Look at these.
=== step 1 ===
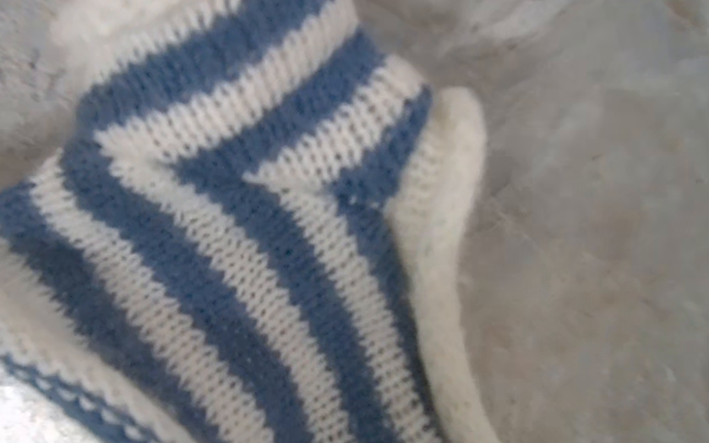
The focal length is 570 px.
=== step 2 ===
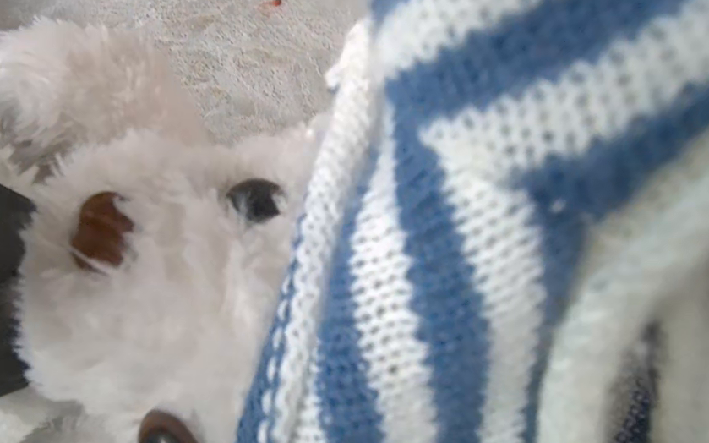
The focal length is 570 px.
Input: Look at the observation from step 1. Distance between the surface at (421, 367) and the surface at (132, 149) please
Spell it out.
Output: seven centimetres
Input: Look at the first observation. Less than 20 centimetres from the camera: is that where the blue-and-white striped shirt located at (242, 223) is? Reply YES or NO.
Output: YES
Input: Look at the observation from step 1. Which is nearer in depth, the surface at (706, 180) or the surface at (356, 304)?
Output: the surface at (356, 304)
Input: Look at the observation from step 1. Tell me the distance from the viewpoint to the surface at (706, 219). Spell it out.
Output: thirteen centimetres
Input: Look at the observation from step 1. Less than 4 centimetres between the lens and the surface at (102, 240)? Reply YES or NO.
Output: NO
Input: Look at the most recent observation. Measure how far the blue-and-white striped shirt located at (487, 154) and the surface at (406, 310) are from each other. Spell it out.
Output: two centimetres
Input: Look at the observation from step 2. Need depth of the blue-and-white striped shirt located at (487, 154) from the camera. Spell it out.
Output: six centimetres
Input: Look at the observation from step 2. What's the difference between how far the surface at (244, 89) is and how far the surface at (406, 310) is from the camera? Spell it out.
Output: twenty-nine centimetres
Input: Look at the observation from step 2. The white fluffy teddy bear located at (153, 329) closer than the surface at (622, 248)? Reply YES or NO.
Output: NO
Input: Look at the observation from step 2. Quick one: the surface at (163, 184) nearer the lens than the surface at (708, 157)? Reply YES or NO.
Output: NO
